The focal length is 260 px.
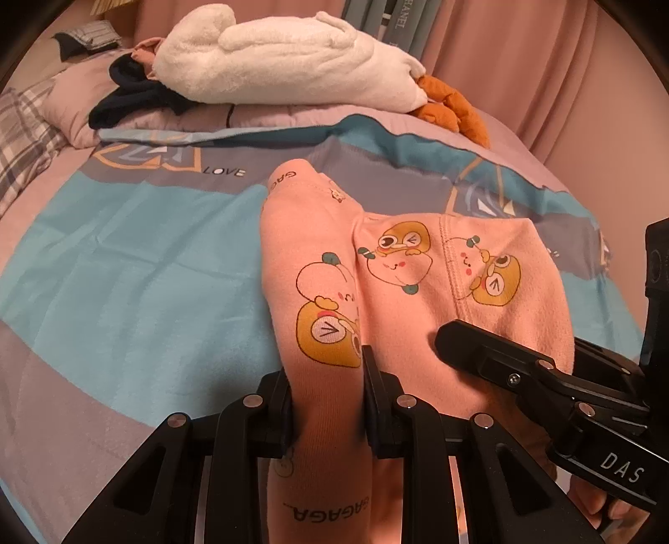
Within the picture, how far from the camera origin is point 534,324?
8.9 cm

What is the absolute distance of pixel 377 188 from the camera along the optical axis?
0.333m

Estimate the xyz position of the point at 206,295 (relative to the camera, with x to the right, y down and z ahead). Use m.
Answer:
(-0.099, 0.007, 0.185)

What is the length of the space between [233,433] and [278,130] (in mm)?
388

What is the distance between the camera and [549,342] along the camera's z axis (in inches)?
3.23

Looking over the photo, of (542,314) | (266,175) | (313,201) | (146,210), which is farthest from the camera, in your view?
(266,175)

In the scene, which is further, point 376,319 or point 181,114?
point 181,114

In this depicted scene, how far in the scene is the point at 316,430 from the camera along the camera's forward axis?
3.00 inches

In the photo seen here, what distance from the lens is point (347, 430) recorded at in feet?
0.255

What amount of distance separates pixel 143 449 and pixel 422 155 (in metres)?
0.464

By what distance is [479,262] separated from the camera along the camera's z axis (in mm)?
120

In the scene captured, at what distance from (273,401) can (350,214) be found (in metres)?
0.113

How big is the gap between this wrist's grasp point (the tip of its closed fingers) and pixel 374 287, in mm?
41

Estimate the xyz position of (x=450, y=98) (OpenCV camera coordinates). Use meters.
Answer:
(0.286, -0.461, 0.459)

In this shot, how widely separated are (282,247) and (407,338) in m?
0.071

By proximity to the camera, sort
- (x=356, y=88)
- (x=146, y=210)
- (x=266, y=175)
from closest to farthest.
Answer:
1. (x=146, y=210)
2. (x=266, y=175)
3. (x=356, y=88)

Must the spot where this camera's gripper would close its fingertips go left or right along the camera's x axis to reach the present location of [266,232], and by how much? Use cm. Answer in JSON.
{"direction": "left", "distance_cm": 3.1}

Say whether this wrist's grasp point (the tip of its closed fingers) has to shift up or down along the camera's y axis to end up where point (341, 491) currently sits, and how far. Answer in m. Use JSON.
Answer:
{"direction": "down", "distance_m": 0.036}

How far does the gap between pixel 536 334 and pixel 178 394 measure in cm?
20.3

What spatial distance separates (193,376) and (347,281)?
12.2 cm

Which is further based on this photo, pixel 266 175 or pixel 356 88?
pixel 356 88

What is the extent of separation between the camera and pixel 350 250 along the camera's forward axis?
13.5 cm

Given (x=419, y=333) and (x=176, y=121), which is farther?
(x=176, y=121)

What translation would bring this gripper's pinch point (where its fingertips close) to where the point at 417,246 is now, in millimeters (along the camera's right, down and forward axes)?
(47, -58, 9)

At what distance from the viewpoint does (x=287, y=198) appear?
124 millimetres

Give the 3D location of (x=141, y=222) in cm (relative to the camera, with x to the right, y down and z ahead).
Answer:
(-20.7, -6.9, 21.5)

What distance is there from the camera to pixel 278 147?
0.355 metres
